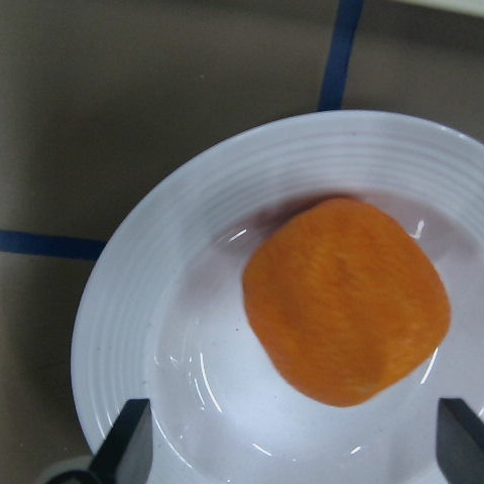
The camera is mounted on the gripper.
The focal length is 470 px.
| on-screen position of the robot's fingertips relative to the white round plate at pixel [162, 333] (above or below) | below |
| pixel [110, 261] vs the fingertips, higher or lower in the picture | higher |
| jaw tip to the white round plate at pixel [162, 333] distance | 6.7 cm |
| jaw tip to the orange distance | 4.2 cm |
